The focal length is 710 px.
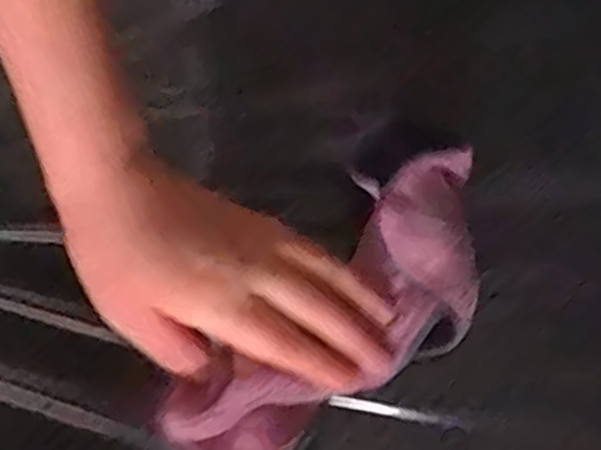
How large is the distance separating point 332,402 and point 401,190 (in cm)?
11.4

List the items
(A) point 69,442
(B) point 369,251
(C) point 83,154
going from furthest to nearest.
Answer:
1. (B) point 369,251
2. (A) point 69,442
3. (C) point 83,154

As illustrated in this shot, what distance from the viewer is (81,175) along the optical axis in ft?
0.989

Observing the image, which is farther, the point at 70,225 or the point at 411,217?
the point at 411,217

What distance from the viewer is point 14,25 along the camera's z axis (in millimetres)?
286

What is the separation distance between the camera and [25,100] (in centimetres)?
29.8

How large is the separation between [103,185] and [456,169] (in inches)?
7.34

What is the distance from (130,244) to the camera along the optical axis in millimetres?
303

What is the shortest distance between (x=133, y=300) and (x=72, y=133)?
7.6 cm

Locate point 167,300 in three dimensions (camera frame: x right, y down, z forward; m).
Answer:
(-0.057, 0.032, 0.302)

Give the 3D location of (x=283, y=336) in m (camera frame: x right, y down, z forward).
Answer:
(-0.008, 0.051, 0.320)

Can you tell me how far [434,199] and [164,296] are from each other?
15.3 centimetres

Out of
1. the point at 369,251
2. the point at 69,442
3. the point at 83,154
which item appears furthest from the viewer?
the point at 369,251

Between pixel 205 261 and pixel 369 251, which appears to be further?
pixel 369 251

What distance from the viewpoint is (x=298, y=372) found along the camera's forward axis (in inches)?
12.57

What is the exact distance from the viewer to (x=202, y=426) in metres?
0.315

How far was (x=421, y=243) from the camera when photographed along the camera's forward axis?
0.347m

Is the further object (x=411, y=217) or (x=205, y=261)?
(x=411, y=217)

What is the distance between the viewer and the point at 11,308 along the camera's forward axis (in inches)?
14.42

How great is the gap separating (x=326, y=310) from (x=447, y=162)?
10.7cm

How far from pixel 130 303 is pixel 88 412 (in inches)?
2.62

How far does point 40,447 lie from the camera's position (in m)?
0.330

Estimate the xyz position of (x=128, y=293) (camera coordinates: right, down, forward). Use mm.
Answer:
(-75, 30, 306)
